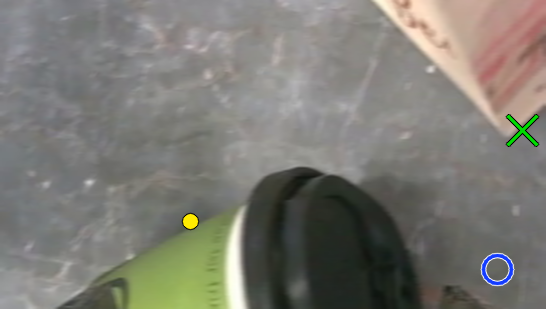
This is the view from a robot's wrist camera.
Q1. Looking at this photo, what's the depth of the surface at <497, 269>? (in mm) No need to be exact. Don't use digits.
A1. Two hundred thirty-six millimetres.

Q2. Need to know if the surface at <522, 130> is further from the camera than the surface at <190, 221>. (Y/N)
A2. N.

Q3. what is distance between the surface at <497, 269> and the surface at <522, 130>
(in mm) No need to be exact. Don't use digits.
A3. Fifty-two millimetres.

